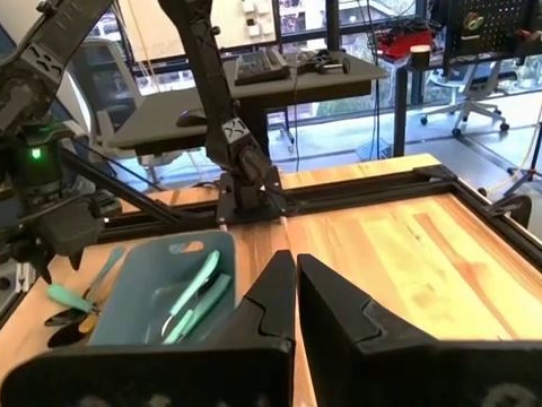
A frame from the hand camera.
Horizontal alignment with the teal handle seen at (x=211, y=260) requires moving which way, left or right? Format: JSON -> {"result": "left"}
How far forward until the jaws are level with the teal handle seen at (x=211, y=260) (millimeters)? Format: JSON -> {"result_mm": 341}
